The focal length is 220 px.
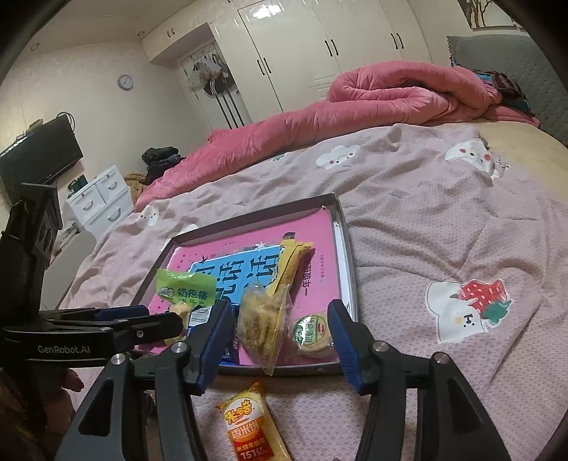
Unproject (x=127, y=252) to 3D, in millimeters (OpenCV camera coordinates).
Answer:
(-407, 12, 471)

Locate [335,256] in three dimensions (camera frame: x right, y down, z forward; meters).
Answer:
(0.060, 0.010, 0.237)

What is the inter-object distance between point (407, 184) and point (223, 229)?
295mm

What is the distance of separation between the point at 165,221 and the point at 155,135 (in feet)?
7.655

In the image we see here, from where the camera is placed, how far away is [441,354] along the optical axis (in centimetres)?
6.4

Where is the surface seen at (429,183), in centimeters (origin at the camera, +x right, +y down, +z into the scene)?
(20.2, -8.9, 23.9)

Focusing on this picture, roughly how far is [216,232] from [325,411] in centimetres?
31.0

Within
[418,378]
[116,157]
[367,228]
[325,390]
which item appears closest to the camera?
[418,378]

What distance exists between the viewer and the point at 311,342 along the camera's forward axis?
14.8 centimetres

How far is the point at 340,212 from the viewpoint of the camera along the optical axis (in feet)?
0.822

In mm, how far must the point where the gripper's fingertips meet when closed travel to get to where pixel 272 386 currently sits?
81

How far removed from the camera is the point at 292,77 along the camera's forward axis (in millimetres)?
1911

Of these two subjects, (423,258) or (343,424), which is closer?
(343,424)

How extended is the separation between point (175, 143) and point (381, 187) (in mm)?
2941

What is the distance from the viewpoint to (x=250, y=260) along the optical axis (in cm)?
29.0

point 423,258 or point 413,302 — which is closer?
point 413,302

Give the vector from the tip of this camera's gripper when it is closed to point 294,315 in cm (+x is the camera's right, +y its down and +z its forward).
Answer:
(1.1, 2.8, 7.3)

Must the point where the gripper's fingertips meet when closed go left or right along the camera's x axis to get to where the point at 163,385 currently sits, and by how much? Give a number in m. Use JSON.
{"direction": "left", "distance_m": 0.040}

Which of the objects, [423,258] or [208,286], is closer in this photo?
[423,258]

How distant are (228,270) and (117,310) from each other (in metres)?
0.159

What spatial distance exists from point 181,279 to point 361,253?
210mm

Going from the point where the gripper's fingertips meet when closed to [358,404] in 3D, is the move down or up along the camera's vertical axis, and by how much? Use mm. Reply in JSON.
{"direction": "down", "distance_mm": 75}

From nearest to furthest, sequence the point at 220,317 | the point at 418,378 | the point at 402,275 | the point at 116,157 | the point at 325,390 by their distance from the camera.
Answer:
the point at 418,378, the point at 220,317, the point at 325,390, the point at 402,275, the point at 116,157

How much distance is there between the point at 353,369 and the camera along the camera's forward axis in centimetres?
7.3

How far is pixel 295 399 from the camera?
140 millimetres

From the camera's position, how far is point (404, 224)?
22.1 centimetres

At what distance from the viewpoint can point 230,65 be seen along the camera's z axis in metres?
1.840
